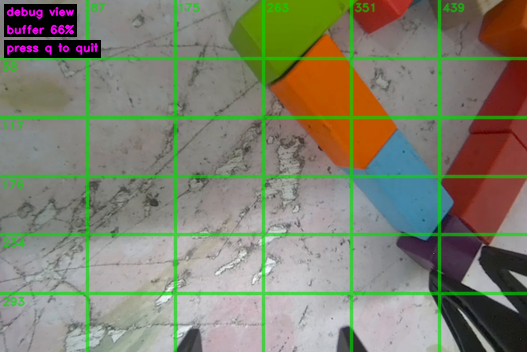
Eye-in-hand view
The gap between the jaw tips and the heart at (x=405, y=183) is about 4.4 inches.
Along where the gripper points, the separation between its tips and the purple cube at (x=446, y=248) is 3.1 inches.
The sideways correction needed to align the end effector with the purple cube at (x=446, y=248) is 4.0 inches right.
